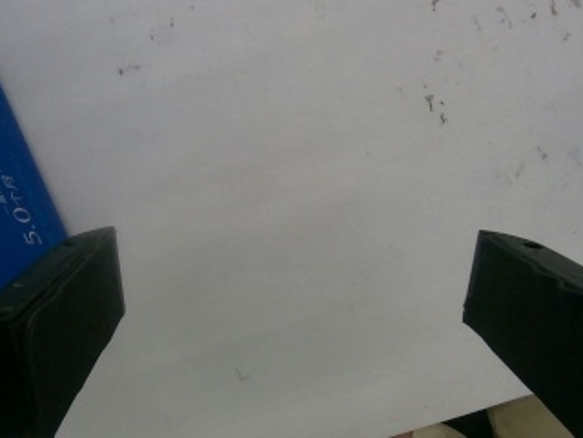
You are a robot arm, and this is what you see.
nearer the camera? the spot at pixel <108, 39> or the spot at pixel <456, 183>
It's the spot at pixel <108, 39>.

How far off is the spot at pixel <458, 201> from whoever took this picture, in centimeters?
Close to 20.1 centimeters.

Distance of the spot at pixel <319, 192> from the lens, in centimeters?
It's about 19.4 centimeters away.

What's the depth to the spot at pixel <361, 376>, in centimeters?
Somewhere near 21.1 centimeters.

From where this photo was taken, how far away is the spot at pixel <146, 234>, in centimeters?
Close to 18.9 centimeters.

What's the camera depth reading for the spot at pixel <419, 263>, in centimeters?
It's about 20.4 centimeters away.

